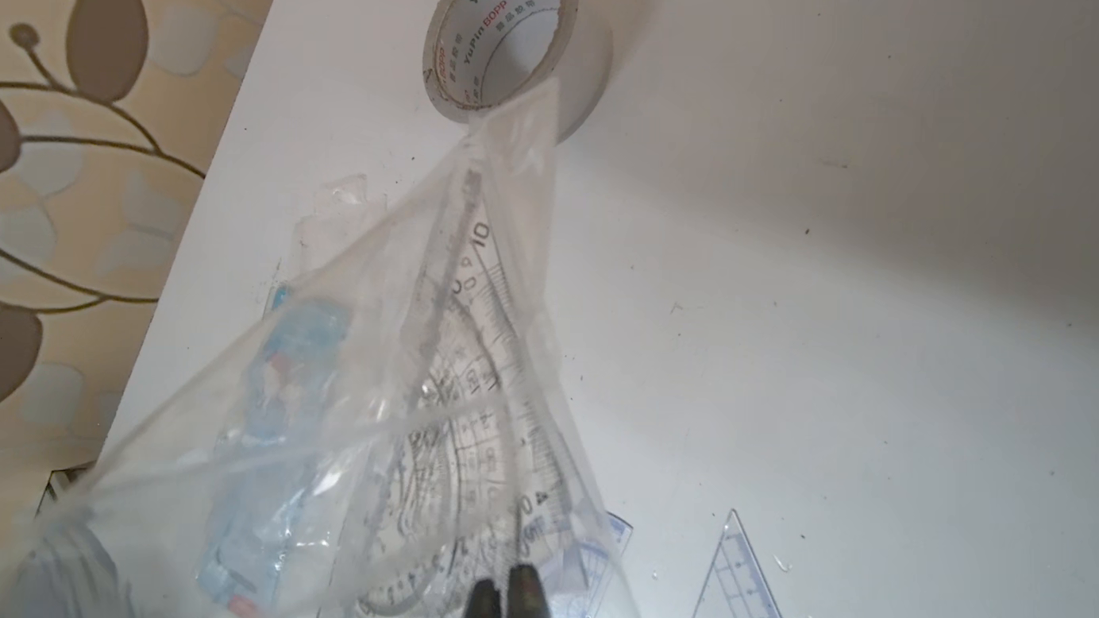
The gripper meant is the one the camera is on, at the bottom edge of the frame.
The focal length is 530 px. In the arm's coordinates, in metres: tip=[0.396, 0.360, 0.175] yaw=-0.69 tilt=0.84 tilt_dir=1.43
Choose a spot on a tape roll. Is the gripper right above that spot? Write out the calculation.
Tape roll: pixel (515, 30)
Where the gripper would land: (689, 508)
Error right in the image ~ -0.082 m
Error up in the image ~ 0.255 m
Image right, in the arm's axes = (cos(yaw), sin(yaw)) = (cos(-0.69), sin(-0.69)) = (0.771, -0.637)
Image up, in the arm's axes = (-sin(yaw), cos(yaw)) = (0.637, 0.771)
Move = error right * image right + error up * image up = -0.082 * (0.771, -0.637) + 0.255 * (0.637, 0.771) = (0.099, 0.249) m
New position = tip + move = (0.396, 0.360) + (0.099, 0.249) = (0.495, 0.609) m
Distance to move = sqrt(0.099**2 + 0.249**2) = 0.268 m
Lined up (within 0.02 m)? 0.268 >= 0.02, so no
